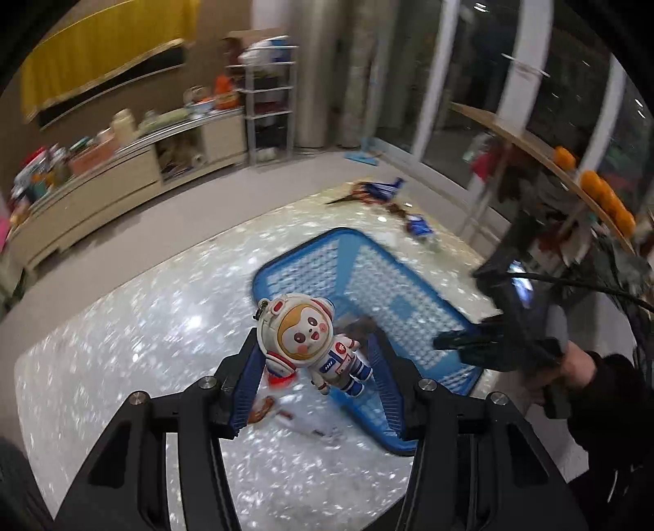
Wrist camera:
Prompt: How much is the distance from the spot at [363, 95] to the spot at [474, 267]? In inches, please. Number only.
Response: 68

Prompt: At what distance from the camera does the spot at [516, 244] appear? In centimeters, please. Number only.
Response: 36

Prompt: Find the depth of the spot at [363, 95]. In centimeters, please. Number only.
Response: 160

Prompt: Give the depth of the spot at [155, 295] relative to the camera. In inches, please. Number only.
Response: 16

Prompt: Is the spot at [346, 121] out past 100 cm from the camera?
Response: yes

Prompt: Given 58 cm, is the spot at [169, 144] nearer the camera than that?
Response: no

